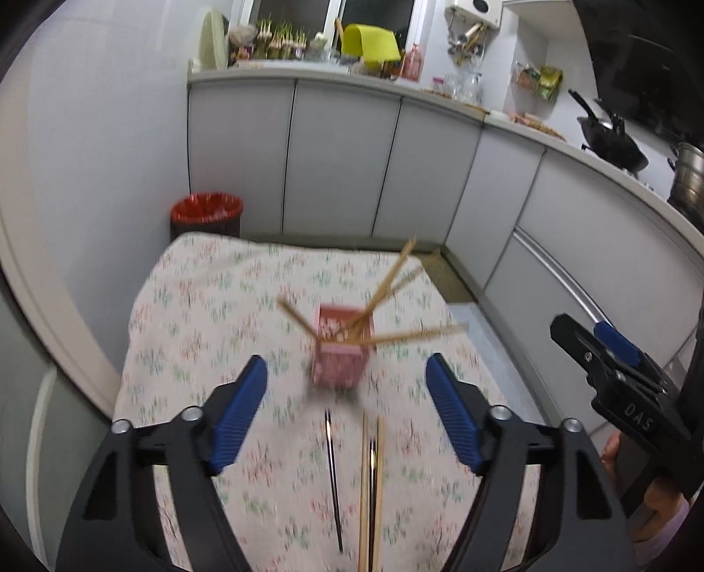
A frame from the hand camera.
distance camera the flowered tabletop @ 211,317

Looks like 16.5 inches.

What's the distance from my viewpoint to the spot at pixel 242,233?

That's 42.1 inches.

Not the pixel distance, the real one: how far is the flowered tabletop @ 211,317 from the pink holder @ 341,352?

The distance is about 9.9 inches.

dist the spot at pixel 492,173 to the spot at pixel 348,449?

Straight line: 42.8 inches.

